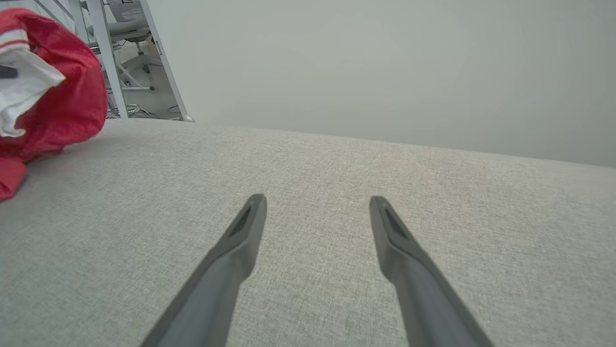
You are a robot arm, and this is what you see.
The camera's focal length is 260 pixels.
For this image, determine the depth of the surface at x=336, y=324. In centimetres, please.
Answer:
about 14.1 centimetres
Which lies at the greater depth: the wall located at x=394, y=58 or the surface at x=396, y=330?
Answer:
the wall located at x=394, y=58
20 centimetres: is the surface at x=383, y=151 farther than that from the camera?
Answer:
yep
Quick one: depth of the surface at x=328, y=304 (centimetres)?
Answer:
about 15.1 centimetres
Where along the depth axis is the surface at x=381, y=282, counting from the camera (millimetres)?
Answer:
about 160 millimetres
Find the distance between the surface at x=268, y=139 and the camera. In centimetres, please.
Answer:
about 36.1 centimetres
